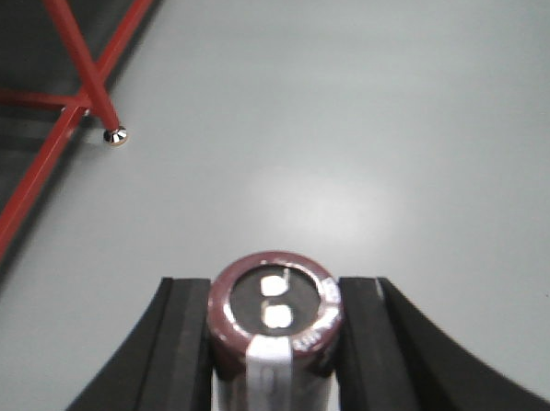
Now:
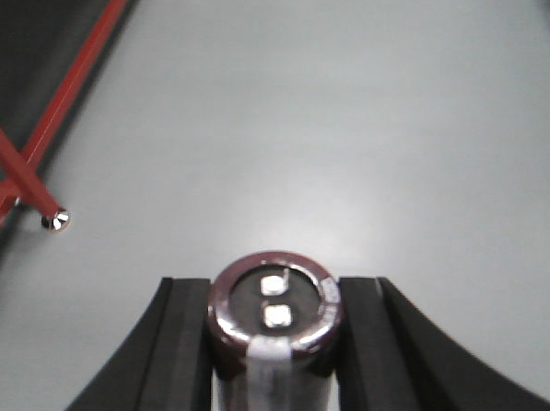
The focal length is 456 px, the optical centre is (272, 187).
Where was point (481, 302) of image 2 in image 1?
[492, 214]
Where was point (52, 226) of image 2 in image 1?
[112, 140]
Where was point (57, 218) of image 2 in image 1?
[117, 134]
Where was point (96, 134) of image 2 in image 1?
[149, 68]
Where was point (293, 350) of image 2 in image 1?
moved
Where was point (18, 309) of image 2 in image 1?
[85, 204]
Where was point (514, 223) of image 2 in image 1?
[527, 152]
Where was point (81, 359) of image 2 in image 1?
[140, 244]
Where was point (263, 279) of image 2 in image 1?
moved
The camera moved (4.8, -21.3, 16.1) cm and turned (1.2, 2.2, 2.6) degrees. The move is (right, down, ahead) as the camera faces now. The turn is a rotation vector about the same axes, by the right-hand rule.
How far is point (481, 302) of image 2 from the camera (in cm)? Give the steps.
Match in image 1: (492, 214)
Lens distortion: small
With the camera's turn undone = (492, 214) rotated by (-1.2, -2.2, -2.6) degrees = (472, 214)
Disparity in y = 214 - 302 = -88 px
Pixels from centre = 214 - 187 = 27 px
Depth = (focal length × move down - pixels from centre × move ahead) / disparity = (456 × (-21.3) - 27 × 16.1) / (-88) = (-9712.8 - 434.7) / (-88) = -10147.5 / (-88) = 115.3 cm
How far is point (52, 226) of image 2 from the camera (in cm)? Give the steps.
Match in image 1: (112, 140)
Lens distortion: small
With the camera's turn undone = (112, 140) rotated by (-1.2, -2.2, -2.6) degrees = (91, 157)
Disparity in y = 157 - 226 = -69 px
Pixels from centre = 157 - 187 = -30 px
Depth = (focal length × move down - pixels from centre × move ahead) / disparity = (456 × (-21.3) - (-30) × 16.1) / (-69) = (-9712.8 - (-483)) / (-69) = -9229.8 / (-69) = 133.8 cm
